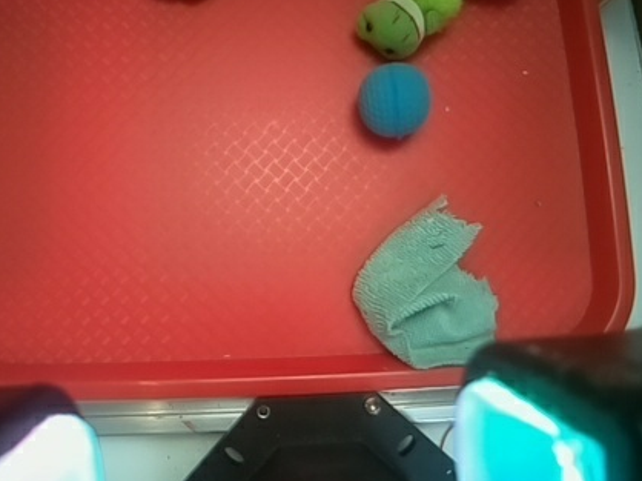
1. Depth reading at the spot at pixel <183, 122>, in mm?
286mm
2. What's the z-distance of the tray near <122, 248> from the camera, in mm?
280mm
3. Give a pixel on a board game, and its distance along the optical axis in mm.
no board game in this image
